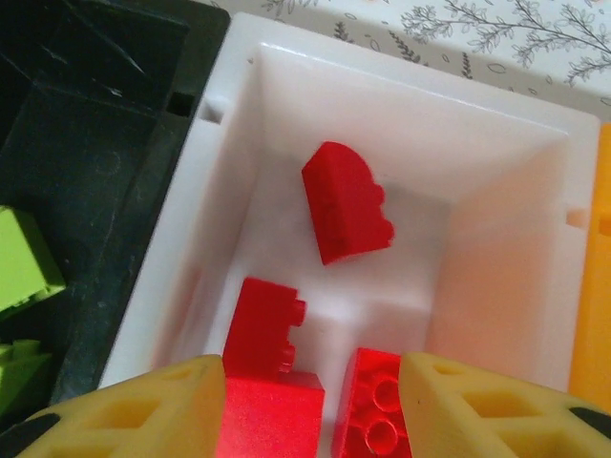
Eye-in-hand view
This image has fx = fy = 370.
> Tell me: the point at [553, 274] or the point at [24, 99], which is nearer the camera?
the point at [553, 274]
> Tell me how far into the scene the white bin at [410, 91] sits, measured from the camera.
0.114 m
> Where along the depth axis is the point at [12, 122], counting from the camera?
0.178 m
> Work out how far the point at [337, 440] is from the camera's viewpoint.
0.152 m
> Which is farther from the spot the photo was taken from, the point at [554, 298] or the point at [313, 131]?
the point at [313, 131]
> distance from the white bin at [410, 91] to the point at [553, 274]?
0.069 m
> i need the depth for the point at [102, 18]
0.119 m
